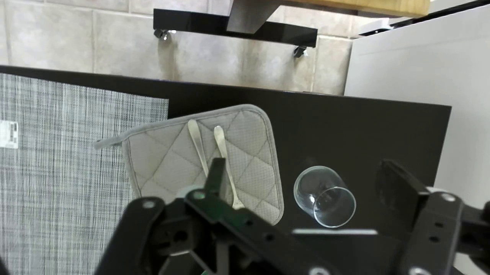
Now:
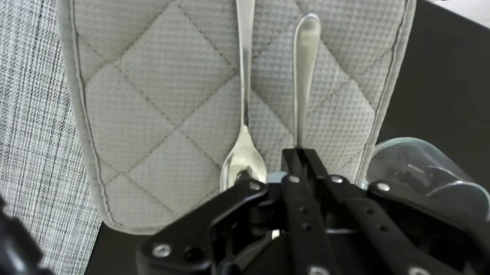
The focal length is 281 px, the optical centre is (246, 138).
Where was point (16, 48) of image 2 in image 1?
[91, 174]
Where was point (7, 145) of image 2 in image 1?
[92, 228]
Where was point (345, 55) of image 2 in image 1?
[247, 148]
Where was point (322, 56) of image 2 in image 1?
[237, 152]
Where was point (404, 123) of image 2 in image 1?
[313, 157]
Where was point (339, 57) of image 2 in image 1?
[245, 150]
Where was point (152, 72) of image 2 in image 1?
[167, 178]
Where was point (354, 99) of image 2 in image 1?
[258, 164]
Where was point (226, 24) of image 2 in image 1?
[192, 152]
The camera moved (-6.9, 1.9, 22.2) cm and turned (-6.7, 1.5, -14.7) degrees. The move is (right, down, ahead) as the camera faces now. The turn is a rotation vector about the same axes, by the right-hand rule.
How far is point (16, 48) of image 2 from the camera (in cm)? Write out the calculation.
In image 1: (91, 174)
Lens distortion: small
Corrected for the turn = (91, 174) rotated by (6.7, -1.5, 14.7) degrees = (81, 100)
Parallax in x = 81 - 16 = 65 px
Pixels from centre = 81 - 246 = -165 px
Depth = (focal length × move right - pixels from centre × move ahead) / parallax = (281 × (-6.9) - (-165) × 22.2) / 65 = (-1938.9 - (-3663)) / 65 = 1724.1 / 65 = 26.5 cm
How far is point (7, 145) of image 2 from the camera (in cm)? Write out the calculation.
In image 1: (92, 228)
Lens distortion: small
Corrected for the turn = (92, 228) rotated by (6.7, -1.5, 14.7) degrees = (72, 152)
Parallax in x = 72 - 7 = 65 px
Pixels from centre = 72 - 246 = -174 px
Depth = (focal length × move right - pixels from centre × move ahead) / parallax = (281 × (-6.9) - (-174) × 22.2) / 65 = (-1938.9 - (-3862.8)) / 65 = 1923.9 / 65 = 29.6 cm
